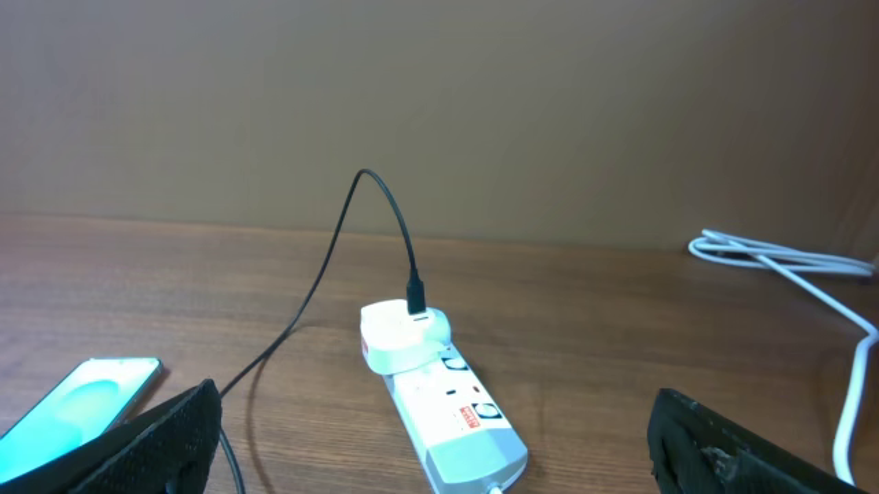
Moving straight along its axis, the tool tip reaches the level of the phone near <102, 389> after 19.1 centimeters.
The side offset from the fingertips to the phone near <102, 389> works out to 25.9 centimeters left.
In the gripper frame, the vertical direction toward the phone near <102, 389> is down.
